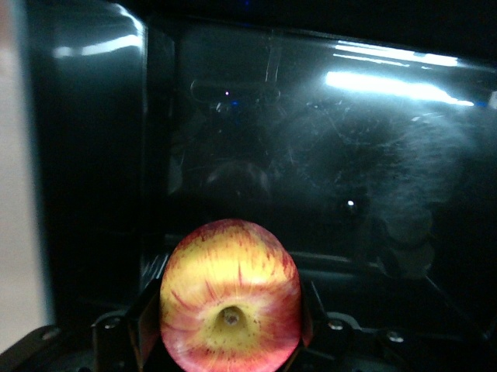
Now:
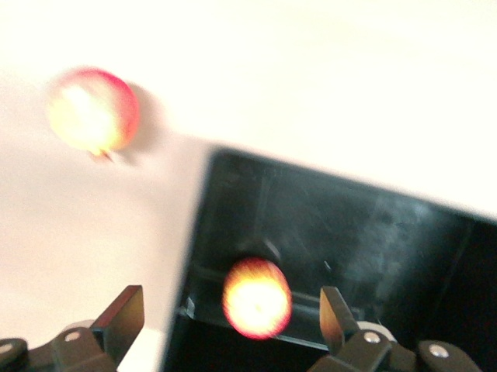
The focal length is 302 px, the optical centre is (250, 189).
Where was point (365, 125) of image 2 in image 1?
out of view
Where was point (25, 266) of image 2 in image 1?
out of view
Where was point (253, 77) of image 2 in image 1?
out of view
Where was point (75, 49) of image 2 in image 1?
out of view
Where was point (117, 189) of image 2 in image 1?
out of view
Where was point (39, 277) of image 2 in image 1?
out of view
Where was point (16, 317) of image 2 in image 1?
out of view
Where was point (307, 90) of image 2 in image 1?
out of view
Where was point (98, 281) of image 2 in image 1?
out of view
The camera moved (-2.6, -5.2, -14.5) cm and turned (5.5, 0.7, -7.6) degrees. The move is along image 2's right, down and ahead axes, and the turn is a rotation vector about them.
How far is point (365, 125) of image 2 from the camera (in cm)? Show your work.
Same point in image 1: out of view, so can't triangulate
Depth ≈ 32.5 cm
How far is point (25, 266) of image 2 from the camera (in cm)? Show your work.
Same point in image 1: out of view, so can't triangulate
Depth ≈ 36.5 cm
